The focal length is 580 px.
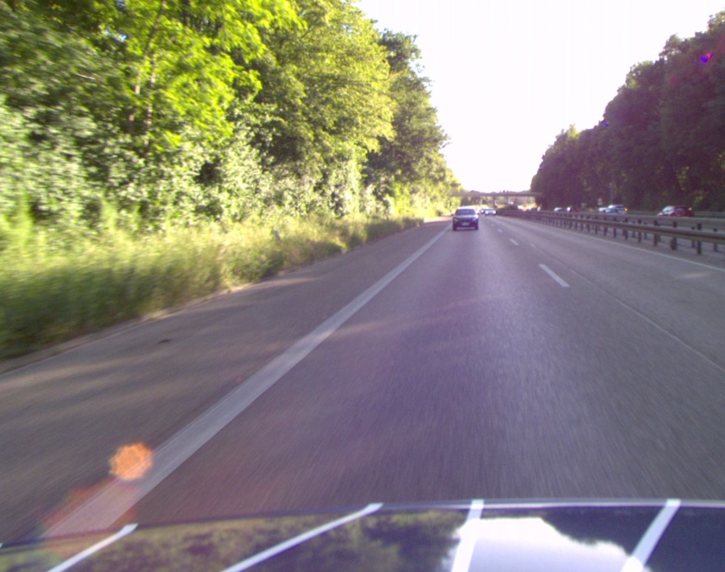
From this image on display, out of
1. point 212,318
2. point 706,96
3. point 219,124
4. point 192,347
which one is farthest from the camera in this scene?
point 706,96

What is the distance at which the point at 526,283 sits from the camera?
11.7 m

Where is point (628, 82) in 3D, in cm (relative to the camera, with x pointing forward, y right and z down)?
(6755, 3454, -2619)

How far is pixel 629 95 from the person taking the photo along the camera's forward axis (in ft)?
198

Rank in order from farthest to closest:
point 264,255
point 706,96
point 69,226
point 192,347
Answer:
point 706,96
point 264,255
point 69,226
point 192,347

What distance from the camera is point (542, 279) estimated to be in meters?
12.2

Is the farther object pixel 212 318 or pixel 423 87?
pixel 423 87

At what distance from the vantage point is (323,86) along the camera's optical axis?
91.9 ft

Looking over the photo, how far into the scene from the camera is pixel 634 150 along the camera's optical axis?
61.1 m

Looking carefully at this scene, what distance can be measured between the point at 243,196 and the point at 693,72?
129 feet

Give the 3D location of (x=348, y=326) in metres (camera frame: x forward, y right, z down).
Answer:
(8.73, -0.10, 0.55)

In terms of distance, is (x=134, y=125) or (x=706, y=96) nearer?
(x=134, y=125)

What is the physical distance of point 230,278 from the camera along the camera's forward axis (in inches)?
514

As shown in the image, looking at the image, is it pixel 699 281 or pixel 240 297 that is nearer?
pixel 699 281

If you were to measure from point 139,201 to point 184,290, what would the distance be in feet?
17.9

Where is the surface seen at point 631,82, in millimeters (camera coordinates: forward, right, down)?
(66251, 34403, -25759)

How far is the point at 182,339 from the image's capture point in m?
8.63

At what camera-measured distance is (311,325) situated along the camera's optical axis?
9.01 m

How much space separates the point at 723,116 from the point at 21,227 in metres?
44.8

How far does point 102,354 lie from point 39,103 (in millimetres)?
7741

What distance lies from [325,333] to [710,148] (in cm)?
4740

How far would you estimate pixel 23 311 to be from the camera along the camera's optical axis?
7.77 meters

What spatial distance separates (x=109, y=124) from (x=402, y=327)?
37.1ft
